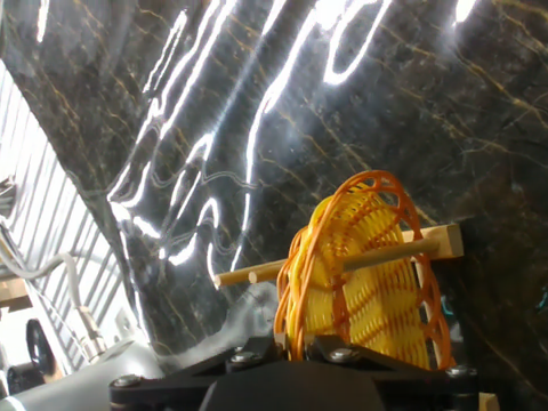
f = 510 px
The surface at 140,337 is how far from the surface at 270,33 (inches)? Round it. 17
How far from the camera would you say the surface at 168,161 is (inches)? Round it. 24
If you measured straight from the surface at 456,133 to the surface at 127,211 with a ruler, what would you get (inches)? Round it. 19
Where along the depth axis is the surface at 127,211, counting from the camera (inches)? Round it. 27
